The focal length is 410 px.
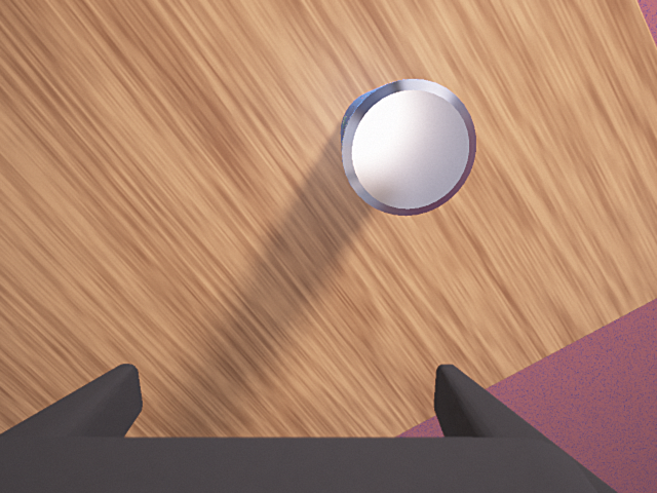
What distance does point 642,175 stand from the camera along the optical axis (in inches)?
11.49

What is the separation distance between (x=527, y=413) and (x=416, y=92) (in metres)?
1.387

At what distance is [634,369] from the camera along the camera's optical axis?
3.984ft

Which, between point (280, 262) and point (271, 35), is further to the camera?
point (280, 262)

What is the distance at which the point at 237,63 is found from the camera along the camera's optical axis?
0.274m

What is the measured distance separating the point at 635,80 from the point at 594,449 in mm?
1439

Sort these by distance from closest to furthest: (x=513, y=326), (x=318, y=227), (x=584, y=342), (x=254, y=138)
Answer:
(x=254, y=138)
(x=318, y=227)
(x=513, y=326)
(x=584, y=342)

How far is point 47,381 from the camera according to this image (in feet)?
1.186

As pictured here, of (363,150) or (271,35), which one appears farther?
(271,35)

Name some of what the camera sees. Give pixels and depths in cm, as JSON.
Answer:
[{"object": "can", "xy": [408, 146], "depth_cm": 15.9}]

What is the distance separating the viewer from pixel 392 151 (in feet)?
0.524

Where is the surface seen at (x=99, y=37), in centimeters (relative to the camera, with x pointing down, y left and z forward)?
(-13.7, 15.1, 27.1)

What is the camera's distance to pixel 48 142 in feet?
0.965

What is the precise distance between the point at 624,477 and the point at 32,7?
71.89 inches

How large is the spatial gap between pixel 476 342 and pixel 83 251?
12.66 inches

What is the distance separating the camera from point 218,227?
0.312 meters

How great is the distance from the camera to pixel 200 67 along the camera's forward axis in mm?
276

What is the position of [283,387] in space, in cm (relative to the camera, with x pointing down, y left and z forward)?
(12.2, 3.9, 35.8)
